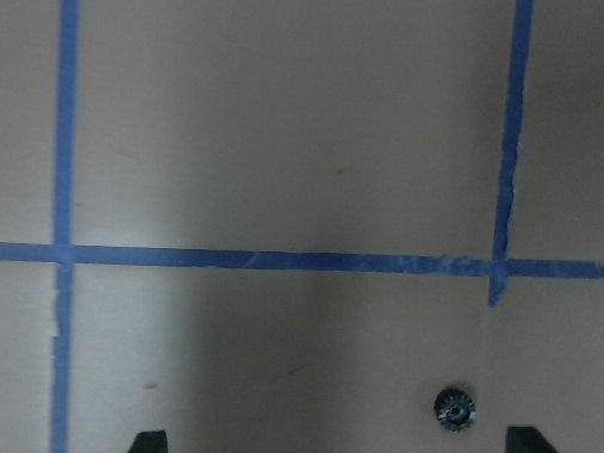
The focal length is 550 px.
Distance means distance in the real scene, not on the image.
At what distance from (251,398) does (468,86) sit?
21.2 cm

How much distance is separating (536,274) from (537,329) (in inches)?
1.25

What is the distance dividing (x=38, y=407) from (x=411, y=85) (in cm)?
27.6

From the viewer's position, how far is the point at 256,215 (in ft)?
1.005

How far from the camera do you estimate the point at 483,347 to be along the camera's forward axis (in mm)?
316

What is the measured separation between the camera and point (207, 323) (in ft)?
1.014

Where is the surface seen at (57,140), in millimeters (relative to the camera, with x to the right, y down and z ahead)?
(-133, -47, 299)

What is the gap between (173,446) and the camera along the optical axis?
313mm

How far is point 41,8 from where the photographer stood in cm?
29.5

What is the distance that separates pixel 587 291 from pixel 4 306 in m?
0.329

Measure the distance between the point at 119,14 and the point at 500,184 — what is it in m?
0.227

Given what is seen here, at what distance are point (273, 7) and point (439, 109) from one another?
10.5 cm

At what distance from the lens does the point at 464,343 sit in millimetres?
316

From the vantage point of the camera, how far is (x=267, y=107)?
30.3 centimetres

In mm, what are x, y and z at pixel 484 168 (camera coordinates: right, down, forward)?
(101, -32, 310)

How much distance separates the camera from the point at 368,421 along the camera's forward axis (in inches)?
12.46

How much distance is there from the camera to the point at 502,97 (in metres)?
0.308

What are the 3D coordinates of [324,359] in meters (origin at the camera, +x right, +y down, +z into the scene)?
(0.013, 0.076, 0.313)
